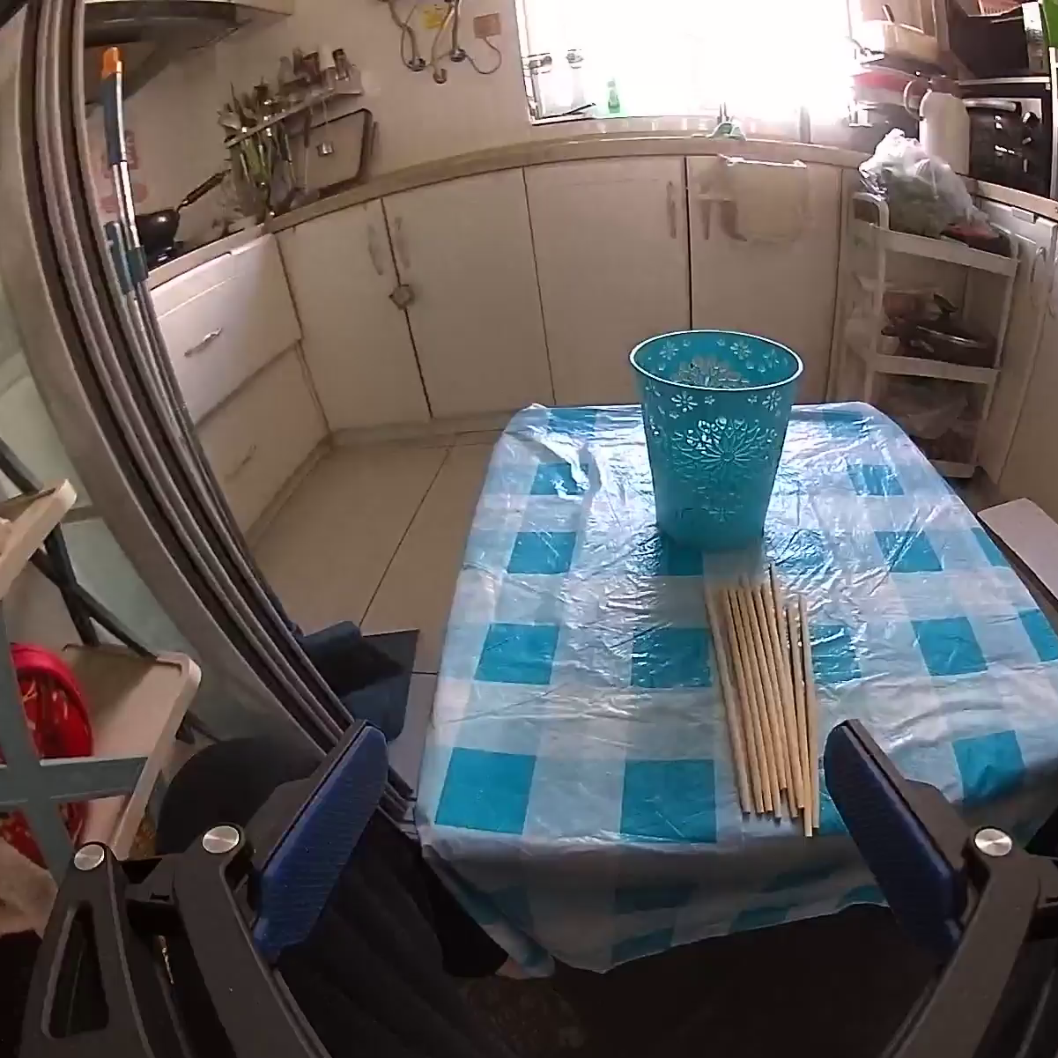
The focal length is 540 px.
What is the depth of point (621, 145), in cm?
93.7
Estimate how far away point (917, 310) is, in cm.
101.0
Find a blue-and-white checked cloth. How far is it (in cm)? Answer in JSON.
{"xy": [579, 813], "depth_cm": 29.8}
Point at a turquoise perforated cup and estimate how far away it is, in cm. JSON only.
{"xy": [716, 391], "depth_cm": 35.0}
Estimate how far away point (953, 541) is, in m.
0.44
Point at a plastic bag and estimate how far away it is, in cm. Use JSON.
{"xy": [921, 192], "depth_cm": 71.9}
